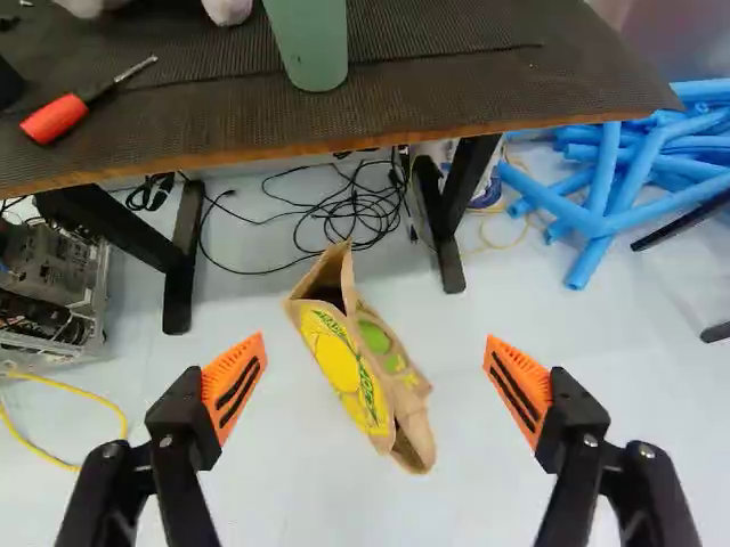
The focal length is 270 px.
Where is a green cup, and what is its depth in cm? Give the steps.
Pixel: (310, 27)
Opposite edges: (277, 46), (347, 46)
Apparent span = 347 − 277 = 70 px
Actual span ≈ 6.9 cm
Depth = focal length × actual span / apparent span = 270 × 6.9 / 70 = 26.6 cm
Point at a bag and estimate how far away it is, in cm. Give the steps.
Pixel: (381, 388)
Opposite edges: (312, 267), (427, 471)
Apparent span = √((427 − 312)² + (471 − 267)²) = 234 px
Actual span ≈ 44.4 cm
Depth = focal length × actual span / apparent span = 270 × 44.4 / 234 = 51.2 cm
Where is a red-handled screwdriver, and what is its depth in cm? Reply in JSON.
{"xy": [66, 116], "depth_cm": 26.7}
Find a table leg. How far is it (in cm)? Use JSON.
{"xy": [447, 205], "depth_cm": 79.3}
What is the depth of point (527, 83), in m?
0.312
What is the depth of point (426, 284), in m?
0.916
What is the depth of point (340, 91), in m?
0.303
